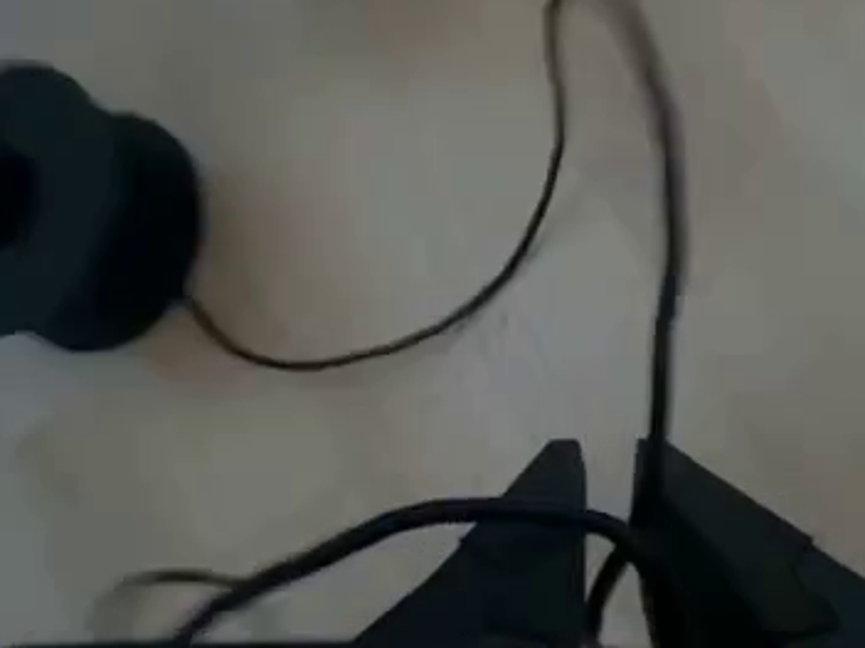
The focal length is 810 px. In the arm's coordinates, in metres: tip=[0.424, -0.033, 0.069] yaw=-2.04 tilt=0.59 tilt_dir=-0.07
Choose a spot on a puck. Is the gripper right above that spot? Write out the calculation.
Puck: at (48, 203)
Spot straight below the gripper: (660, 467)
Offset right in the image: about -0.130 m
Offset up in the image: about 0.058 m
Image right, in the arm's axes = (cos(yaw), sin(yaw)) = (cos(-2.04), sin(-2.04)) = (-0.452, -0.892)
Image up, in the arm's axes = (-sin(yaw), cos(yaw)) = (0.892, -0.452)
Move = offset right * image right + offset up * image up = -0.130 * (-0.452, -0.892) + 0.058 * (0.892, -0.452) = (0.110, 0.090) m
Target = tip + move = (0.424, -0.033) + (0.110, 0.090) = (0.534, 0.057) m
Length of the move = sqrt(0.110^2 + 0.090^2) = 0.142 m
Lined up (within 0.02 m)? 0.142 >= 0.02, so no
